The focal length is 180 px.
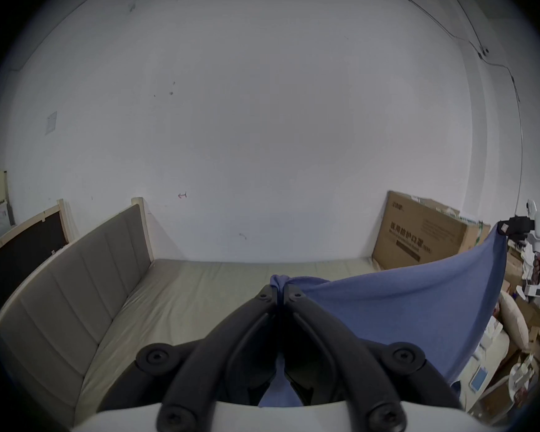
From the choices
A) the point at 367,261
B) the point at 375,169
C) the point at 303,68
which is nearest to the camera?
the point at 303,68

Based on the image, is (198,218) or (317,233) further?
(317,233)

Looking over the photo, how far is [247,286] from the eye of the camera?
821 mm

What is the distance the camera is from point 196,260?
0.986 m

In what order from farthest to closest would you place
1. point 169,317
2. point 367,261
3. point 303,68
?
1. point 367,261
2. point 303,68
3. point 169,317

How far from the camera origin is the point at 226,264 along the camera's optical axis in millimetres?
981

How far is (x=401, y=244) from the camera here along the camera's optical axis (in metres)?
0.869

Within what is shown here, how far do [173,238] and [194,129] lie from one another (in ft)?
2.007

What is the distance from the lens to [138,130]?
704 millimetres

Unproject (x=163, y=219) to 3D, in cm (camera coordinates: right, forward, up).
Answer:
(-60.3, 88.9, -2.1)

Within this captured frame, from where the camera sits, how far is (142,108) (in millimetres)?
667

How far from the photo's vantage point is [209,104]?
0.725 metres

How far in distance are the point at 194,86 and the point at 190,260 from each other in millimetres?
968

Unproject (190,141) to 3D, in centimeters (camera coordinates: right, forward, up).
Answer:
(-40.1, 77.6, 36.6)

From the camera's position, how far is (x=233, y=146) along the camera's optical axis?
81.3 centimetres

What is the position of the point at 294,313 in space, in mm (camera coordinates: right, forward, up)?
(11, 77, -47)

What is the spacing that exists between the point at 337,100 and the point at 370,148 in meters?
0.346

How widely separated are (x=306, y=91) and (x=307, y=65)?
0.166 meters

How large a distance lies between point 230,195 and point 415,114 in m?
1.377

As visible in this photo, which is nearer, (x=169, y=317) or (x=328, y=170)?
(x=169, y=317)

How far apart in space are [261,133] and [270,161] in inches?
5.89

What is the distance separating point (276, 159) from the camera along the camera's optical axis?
86.1 cm
